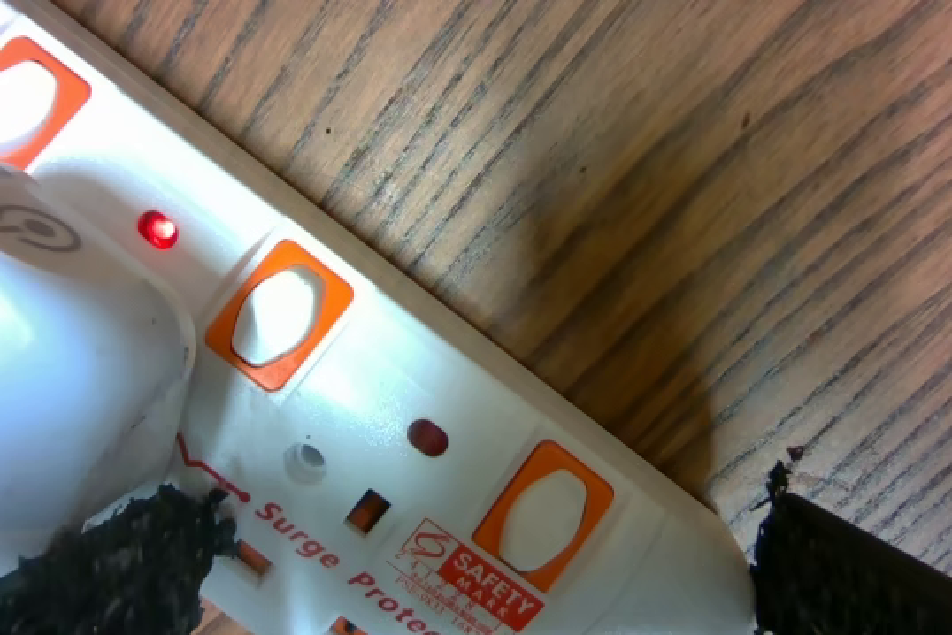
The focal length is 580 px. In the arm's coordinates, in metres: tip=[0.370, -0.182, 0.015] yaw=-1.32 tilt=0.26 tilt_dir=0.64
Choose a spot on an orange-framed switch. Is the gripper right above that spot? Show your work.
Orange-framed switch: pixel (22, 52)
Spot straight below the gripper: (486, 526)
Error right in the image ≈ -0.077 m
Error up in the image ≈ 0.077 m
Image right, in the arm's axes = (cos(yaw), sin(yaw)) = (cos(-1.32), sin(-1.32)) = (0.248, -0.969)
Image up, in the arm's axes = (-sin(yaw), cos(yaw)) = (0.969, 0.248)
Move = error right × image right + error up × image up = -0.077 × (0.248, -0.969) + 0.077 × (0.969, 0.248) = (0.056, 0.094) m
Target = tip + move = (0.370, -0.182) + (0.056, 0.094) = (0.426, -0.088) m
Distance to move = √(0.056² + 0.094²) = 0.109 m
Lined up (within 0.02 m)? 0.109 ≥ 0.02, so no
